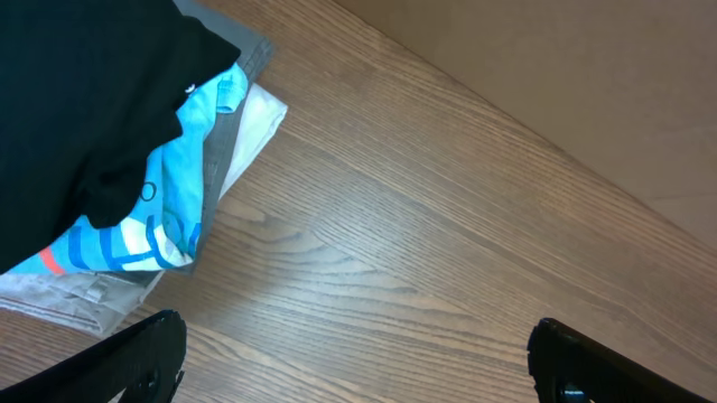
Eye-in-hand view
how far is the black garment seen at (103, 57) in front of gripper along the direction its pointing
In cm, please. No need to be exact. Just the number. 17
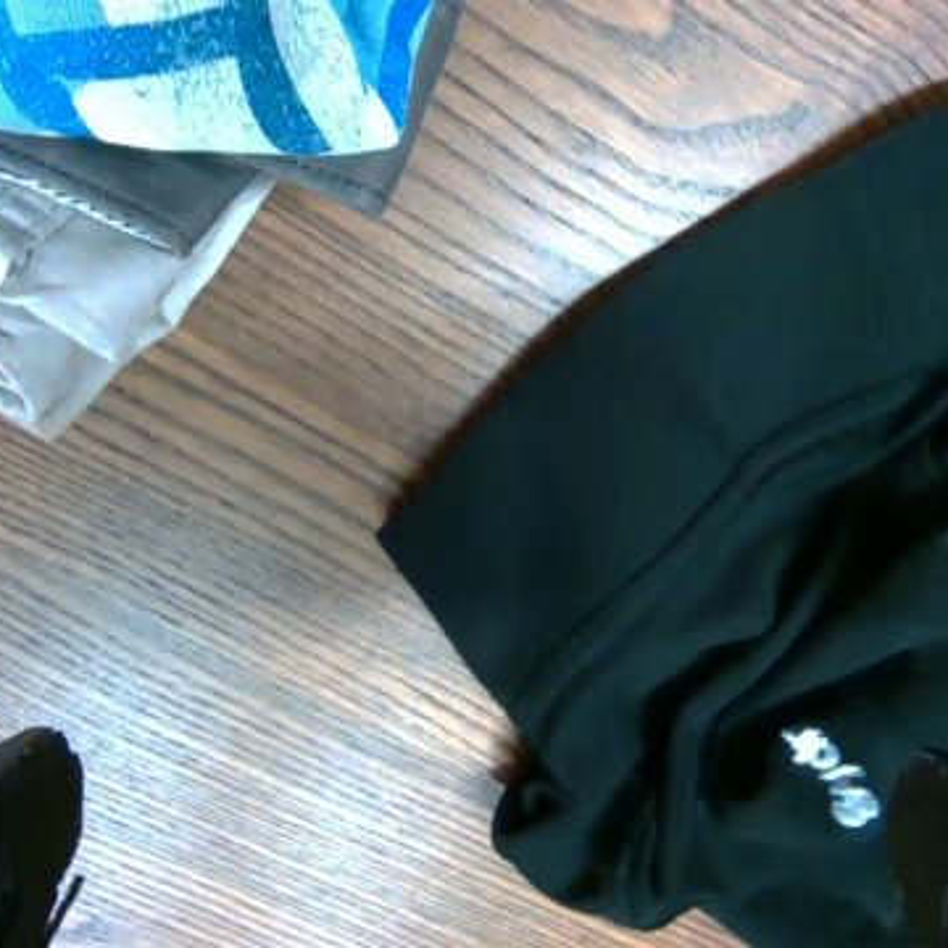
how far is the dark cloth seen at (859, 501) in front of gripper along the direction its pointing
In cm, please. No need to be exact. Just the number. 12
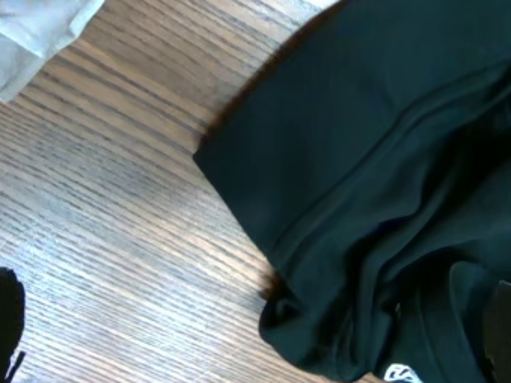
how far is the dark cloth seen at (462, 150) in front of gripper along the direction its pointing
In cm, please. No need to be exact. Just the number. 12
